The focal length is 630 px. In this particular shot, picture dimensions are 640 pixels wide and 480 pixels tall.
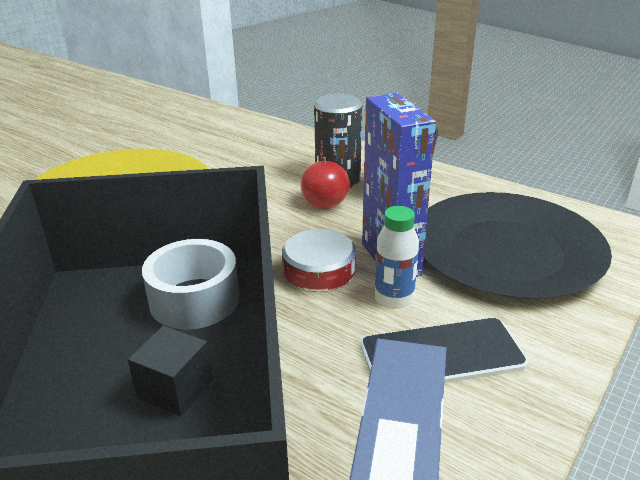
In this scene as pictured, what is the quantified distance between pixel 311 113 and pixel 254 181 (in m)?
2.35

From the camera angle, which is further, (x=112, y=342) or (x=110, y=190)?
(x=110, y=190)

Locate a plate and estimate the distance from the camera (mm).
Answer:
(515, 245), 771 mm

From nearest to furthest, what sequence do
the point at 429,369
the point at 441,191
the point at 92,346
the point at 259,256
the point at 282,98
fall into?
the point at 429,369 → the point at 92,346 → the point at 259,256 → the point at 441,191 → the point at 282,98

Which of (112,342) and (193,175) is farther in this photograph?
(193,175)

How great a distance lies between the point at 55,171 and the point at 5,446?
0.49 m

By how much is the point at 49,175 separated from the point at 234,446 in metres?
0.67

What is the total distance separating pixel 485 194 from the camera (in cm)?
84.8

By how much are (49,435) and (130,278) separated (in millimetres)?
224

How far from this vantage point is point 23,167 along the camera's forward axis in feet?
3.21

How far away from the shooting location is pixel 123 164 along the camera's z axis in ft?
3.14

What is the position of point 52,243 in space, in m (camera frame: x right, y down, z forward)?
(-0.305, 0.004, 0.719)

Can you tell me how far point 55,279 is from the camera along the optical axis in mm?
728

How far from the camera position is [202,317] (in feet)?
2.12

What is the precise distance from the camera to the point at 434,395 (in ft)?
1.06

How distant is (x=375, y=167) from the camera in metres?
0.69

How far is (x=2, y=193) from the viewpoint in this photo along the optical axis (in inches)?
35.79

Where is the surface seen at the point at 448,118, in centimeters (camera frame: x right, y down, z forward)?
(54.6, -51.6, 268.1)
